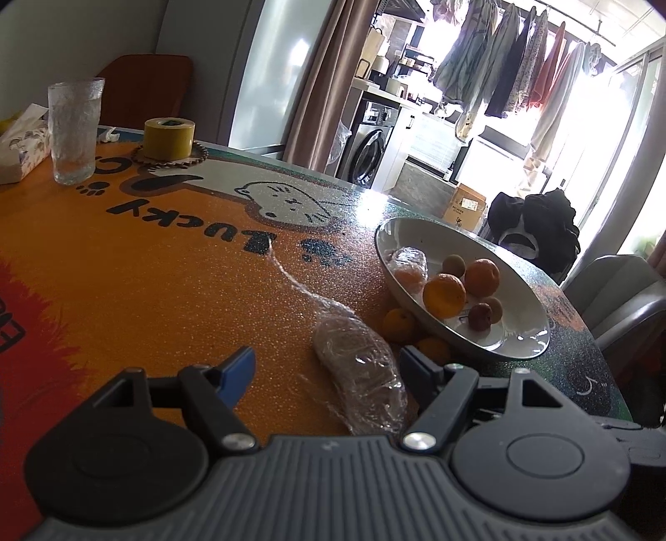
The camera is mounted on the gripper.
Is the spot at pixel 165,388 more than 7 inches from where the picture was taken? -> no
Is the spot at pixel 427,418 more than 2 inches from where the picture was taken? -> yes
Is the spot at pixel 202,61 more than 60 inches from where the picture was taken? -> no
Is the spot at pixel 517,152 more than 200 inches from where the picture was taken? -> no
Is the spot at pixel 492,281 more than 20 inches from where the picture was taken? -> no
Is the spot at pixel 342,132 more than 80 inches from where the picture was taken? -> no
